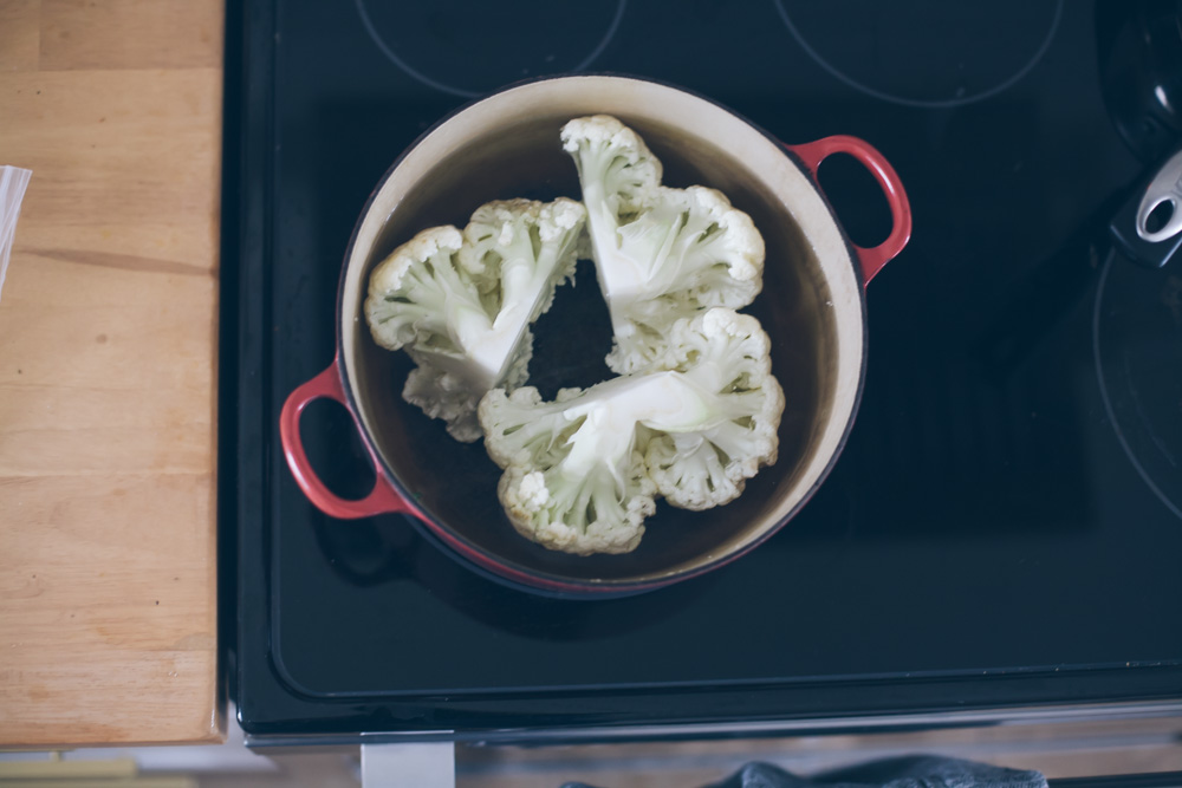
**Question:** Hey, which is nearer the camera, the pot rim at (545, 578) or the cast iron pot at (545, 170)?
**Answer:** pot rim

**Question:** Hey, which is nearer the camera, the spot at pixel (727, 0) or the pot handle at (304, 467)?
**Answer:** pot handle at (304, 467)

**Question:** Estimate the distance that separates the white cauliflower at (637, 438) and the pot handle at (304, 467). Measure in mm. No need to be exact. Digits only.
**Answer:** 175

**Question:** Estimate depth: the white cauliflower at (637, 438). Measure in mm. No need to be exact. Digits only.
**Answer:** 609

